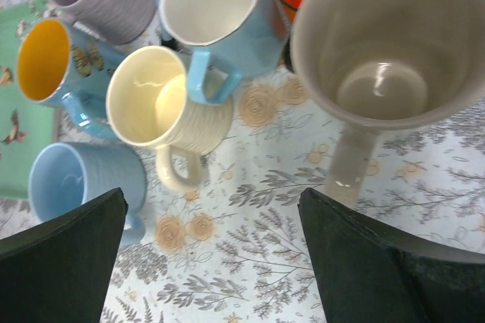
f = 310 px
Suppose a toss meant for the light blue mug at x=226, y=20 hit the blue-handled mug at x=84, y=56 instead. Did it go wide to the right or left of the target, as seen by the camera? left
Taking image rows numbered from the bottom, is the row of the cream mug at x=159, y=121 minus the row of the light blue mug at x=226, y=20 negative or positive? negative
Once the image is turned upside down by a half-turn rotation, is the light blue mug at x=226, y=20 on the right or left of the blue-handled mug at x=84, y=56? left
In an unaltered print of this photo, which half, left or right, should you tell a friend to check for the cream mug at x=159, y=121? left
